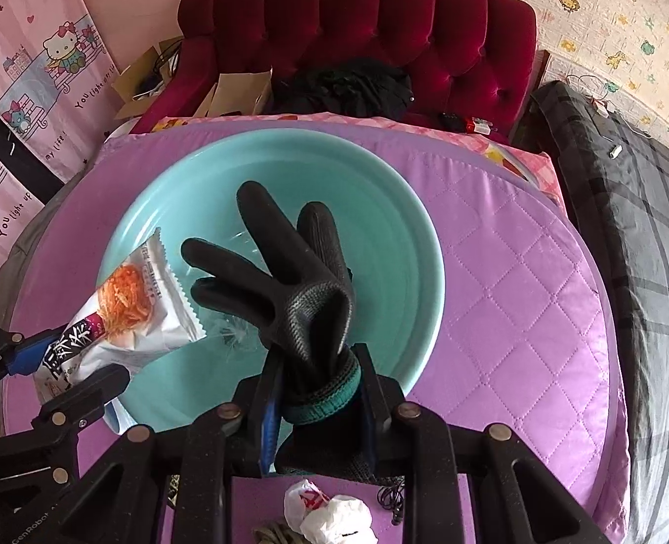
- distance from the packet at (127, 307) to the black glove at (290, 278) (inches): 3.3
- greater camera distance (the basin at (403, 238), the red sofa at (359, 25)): red sofa
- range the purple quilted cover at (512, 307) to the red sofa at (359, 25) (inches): 36.7
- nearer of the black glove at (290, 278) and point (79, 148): black glove at (290, 278)
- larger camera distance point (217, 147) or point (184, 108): point (184, 108)
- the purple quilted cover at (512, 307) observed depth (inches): 10.5
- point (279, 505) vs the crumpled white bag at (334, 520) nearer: crumpled white bag at (334, 520)
